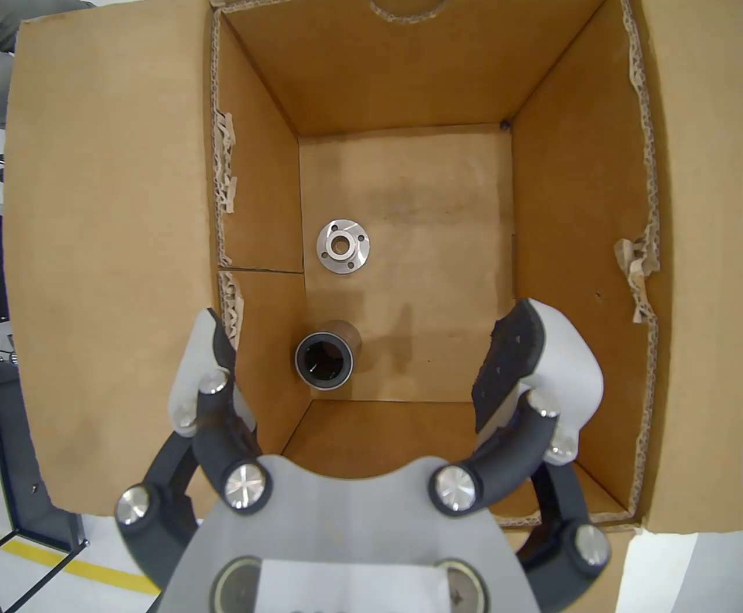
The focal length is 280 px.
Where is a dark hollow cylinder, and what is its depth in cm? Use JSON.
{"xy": [325, 361], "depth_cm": 25.8}
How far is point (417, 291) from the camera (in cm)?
28.9
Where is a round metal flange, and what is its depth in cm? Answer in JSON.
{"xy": [342, 245], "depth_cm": 29.3}
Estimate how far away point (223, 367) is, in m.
0.09
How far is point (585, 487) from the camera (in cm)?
15.9
